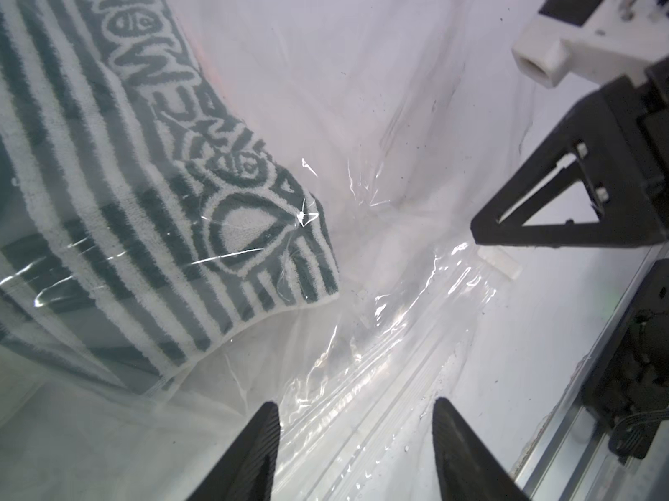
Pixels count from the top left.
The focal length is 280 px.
| distance from camera to point (611, 424) | 24.6 cm |
| distance from camera to point (215, 394) | 19.8 cm |
| distance from camera to point (631, 418) | 24.5 cm |
| distance from camera to point (620, 161) | 11.6 cm |
